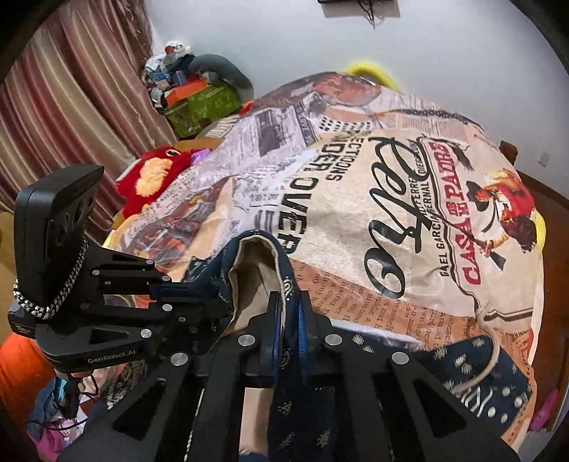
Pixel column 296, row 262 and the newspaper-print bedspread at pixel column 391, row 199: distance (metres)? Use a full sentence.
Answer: The direct distance between pixel column 296, row 262 and the newspaper-print bedspread at pixel column 391, row 199 works out to 0.145 m.
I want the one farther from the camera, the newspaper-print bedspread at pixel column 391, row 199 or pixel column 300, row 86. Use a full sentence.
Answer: Of the newspaper-print bedspread at pixel column 391, row 199 and pixel column 300, row 86, the one sitting further away is pixel column 300, row 86.
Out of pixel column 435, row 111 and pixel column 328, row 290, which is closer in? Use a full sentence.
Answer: Measured from the camera, the closer of pixel column 435, row 111 and pixel column 328, row 290 is pixel column 328, row 290.
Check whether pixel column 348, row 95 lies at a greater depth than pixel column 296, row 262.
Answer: yes
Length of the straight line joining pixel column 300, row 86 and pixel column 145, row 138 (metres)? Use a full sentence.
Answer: Taking depth into account, pixel column 300, row 86 and pixel column 145, row 138 are 1.482 m apart.
